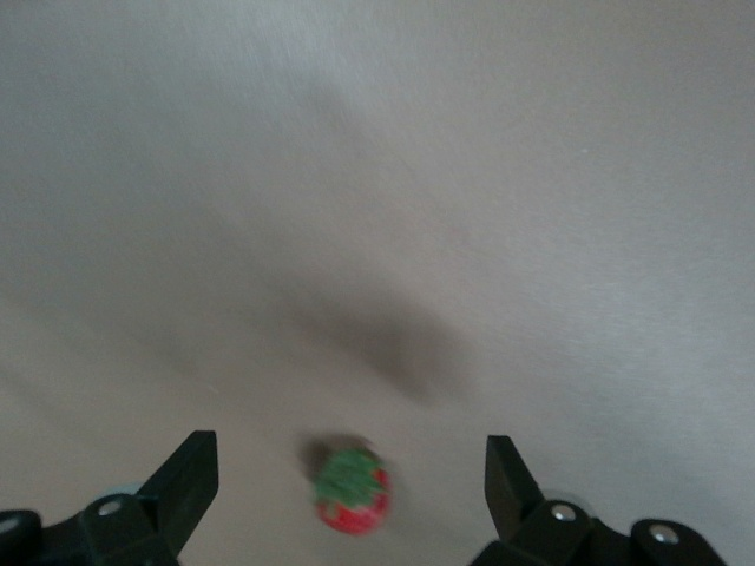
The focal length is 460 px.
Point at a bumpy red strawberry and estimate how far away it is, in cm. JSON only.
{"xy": [352, 486], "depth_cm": 18.8}
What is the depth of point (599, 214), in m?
0.176
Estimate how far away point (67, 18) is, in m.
0.180
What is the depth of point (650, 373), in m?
0.184
